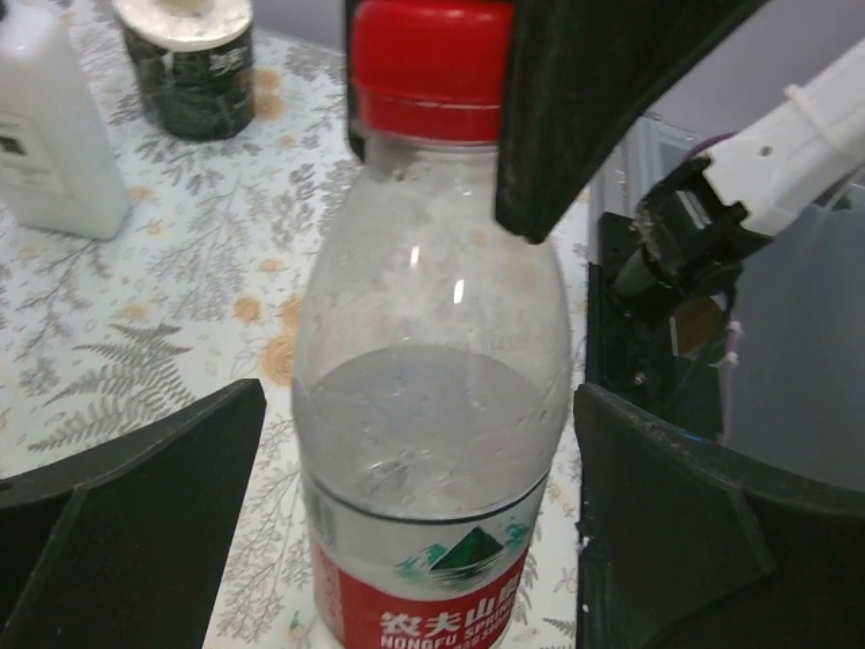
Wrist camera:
Query: If I'm facing the camera, should I look to my left or right of the cap @ [427, 57] to find the opaque white bottle @ [61, 183]?
Result: right
Query: Using only one horizontal arrow key, which one, left or right, walks a crosshair from the cap @ [427, 57] onto the opaque white bottle @ [61, 183]?
Result: left
